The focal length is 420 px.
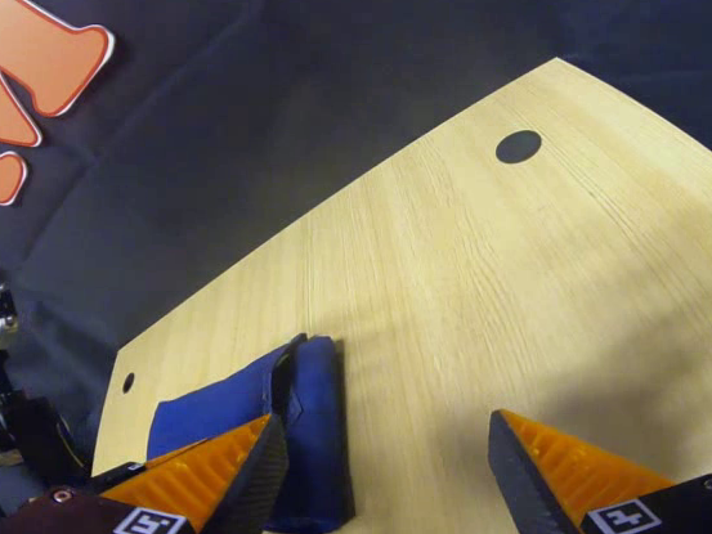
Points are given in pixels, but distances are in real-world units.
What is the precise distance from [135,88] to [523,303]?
48.0 centimetres

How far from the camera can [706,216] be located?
0.230 metres

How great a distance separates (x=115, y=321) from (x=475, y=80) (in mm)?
827

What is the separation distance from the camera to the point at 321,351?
1.202 feet

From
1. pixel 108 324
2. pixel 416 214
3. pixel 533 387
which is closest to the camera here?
pixel 533 387

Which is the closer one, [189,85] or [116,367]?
[189,85]

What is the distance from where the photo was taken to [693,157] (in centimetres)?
25.7

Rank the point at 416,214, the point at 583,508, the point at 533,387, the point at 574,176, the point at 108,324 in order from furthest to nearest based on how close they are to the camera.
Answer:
the point at 108,324 → the point at 416,214 → the point at 574,176 → the point at 533,387 → the point at 583,508

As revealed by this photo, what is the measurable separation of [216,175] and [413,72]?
0.298 m

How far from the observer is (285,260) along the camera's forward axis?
580 mm

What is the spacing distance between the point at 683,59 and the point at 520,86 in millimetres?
253

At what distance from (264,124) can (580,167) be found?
1.196 ft

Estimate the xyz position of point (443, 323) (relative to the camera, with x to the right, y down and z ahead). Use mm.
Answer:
(74, 55, 345)

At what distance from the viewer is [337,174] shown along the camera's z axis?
0.568 metres

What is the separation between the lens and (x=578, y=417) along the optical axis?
226 millimetres

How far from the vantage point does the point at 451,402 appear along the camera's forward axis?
29.5 cm

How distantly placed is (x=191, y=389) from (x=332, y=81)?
50.8cm

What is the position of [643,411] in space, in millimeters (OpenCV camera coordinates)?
(176, 105, 198)

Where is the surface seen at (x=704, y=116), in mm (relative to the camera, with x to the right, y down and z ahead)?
(495, -237, 393)

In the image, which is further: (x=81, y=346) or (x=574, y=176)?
(x=81, y=346)

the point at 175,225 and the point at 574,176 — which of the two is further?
the point at 175,225

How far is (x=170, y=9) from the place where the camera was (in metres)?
0.318

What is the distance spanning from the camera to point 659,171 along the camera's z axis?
27.8cm
